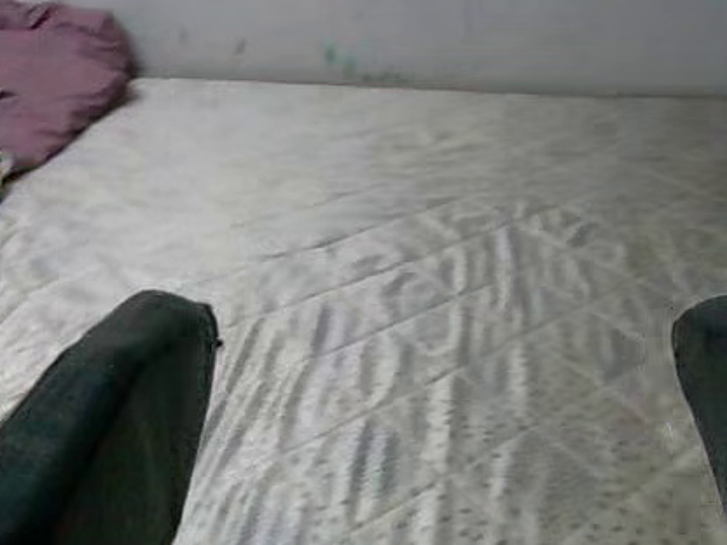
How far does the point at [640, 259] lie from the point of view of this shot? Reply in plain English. The camera's distance to the point at [640, 259] comes out to 84.6 cm.
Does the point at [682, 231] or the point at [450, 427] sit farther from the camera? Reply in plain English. Of the point at [682, 231] and the point at [450, 427], the one with the larger depth is the point at [682, 231].
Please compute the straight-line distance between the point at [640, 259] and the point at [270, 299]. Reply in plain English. The straight-line distance between the point at [640, 259] and the point at [270, 299] is 44.2 cm.
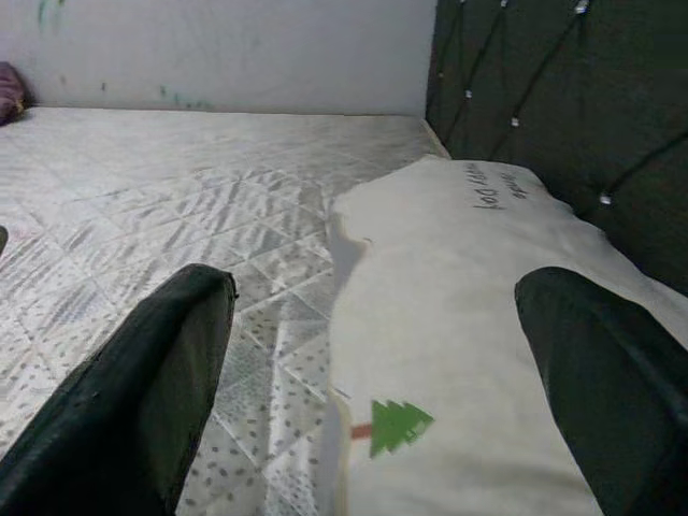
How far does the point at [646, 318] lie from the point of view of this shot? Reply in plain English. The camera's distance to the point at [646, 318] comes out to 7.5 cm.
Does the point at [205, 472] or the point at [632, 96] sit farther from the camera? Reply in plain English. Of the point at [205, 472] and the point at [632, 96], the one with the larger depth is the point at [632, 96].
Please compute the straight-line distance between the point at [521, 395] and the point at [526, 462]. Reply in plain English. The straight-line distance between the point at [521, 395] and the point at [526, 462] is 4.1 cm.
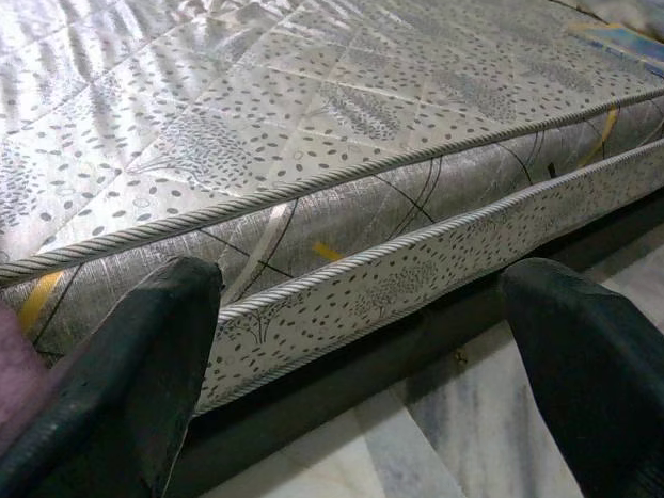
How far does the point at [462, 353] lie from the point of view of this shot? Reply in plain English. The camera's distance to the point at [462, 353] comes out to 74.9 cm.
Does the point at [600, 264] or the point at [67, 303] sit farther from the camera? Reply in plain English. Of the point at [600, 264] and the point at [67, 303], the one with the larger depth is the point at [600, 264].
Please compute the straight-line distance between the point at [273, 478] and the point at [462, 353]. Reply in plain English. The straight-line distance between the point at [273, 478] and the point at [462, 353] is 36.9 cm.
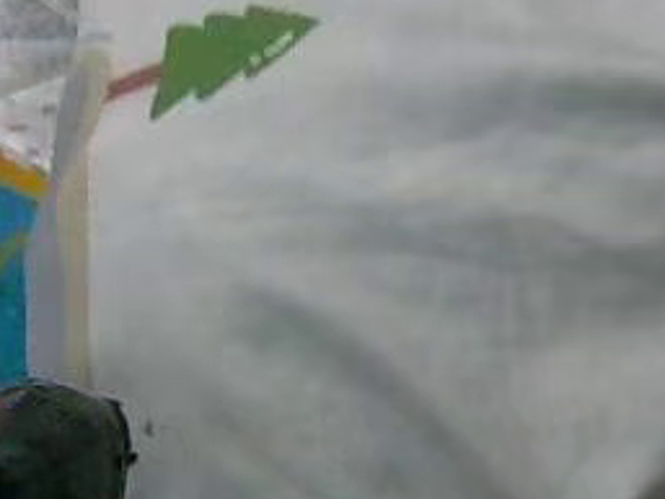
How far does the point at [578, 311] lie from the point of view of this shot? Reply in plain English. The camera's distance to the point at [578, 311] comes out to 23.2 cm.
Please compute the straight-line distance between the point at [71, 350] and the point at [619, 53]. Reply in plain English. The straight-line distance between the point at [71, 350] and the point at [619, 53] is 14.8 cm.
